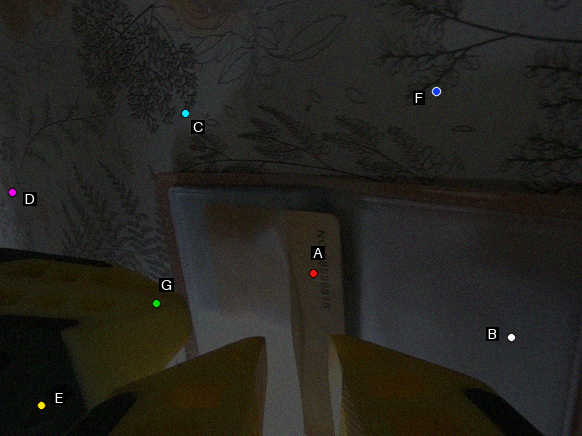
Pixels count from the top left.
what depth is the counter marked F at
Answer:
86 millimetres
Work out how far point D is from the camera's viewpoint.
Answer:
270 millimetres
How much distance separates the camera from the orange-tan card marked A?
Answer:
107 millimetres
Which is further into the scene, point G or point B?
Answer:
point G
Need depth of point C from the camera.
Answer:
138 millimetres
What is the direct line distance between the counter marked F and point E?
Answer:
130 millimetres
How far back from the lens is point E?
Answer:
93 millimetres
